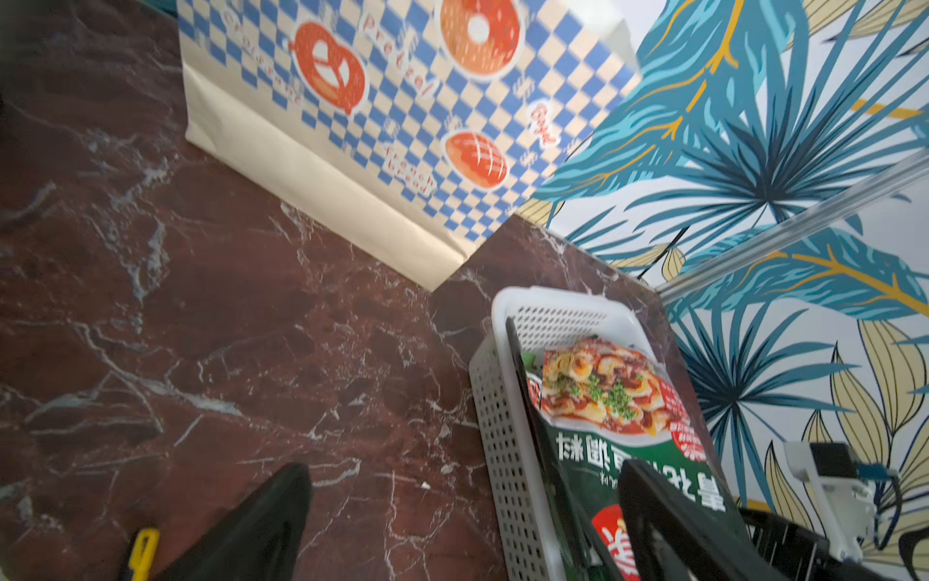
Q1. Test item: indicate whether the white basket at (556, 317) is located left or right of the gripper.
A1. right

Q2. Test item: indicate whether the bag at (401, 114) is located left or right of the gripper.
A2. left

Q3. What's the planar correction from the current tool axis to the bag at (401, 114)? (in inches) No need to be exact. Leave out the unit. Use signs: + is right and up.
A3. -2, 3

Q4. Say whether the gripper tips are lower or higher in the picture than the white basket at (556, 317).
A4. lower

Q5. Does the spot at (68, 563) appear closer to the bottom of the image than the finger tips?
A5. yes

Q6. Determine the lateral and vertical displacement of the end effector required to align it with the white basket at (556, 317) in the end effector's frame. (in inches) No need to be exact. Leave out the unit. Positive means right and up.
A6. 4, -4

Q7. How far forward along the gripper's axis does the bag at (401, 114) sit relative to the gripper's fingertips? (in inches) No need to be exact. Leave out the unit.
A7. 8

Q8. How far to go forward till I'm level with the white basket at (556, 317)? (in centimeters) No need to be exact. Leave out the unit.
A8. 24

